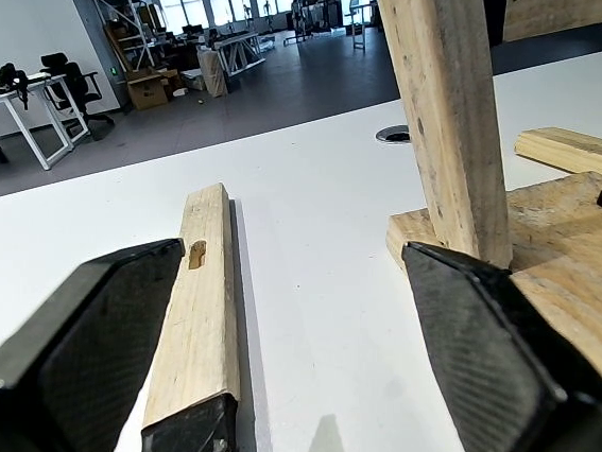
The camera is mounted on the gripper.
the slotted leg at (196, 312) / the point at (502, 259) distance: 15.0 cm
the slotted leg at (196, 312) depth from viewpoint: 16.6 cm
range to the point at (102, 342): 6.1 cm
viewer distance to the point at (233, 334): 16.3 cm
